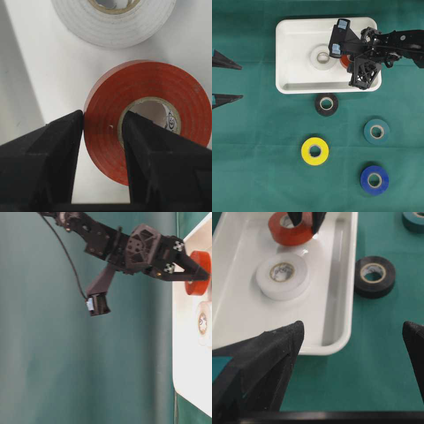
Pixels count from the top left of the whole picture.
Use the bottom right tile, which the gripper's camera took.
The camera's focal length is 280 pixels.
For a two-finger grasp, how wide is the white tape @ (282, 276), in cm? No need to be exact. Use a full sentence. To fit around the white tape @ (282, 276), the fingers should spread 7 centimetres.
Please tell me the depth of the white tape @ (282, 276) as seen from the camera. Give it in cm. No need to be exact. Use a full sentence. The distance from the camera to the white tape @ (282, 276) is 43 centimetres.
